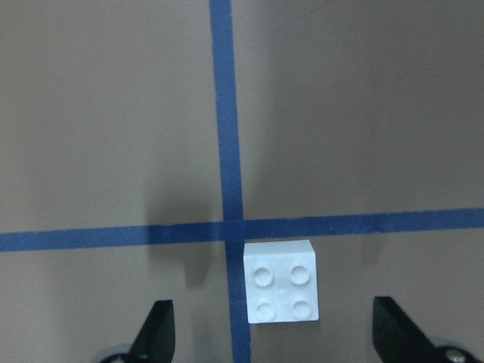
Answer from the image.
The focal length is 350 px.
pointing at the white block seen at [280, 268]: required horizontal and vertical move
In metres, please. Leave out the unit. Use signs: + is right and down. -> (0.003, -0.021)
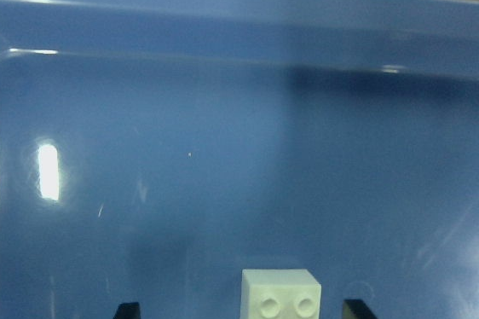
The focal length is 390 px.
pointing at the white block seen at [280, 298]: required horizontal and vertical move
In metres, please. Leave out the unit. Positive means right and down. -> (0.020, -0.001)
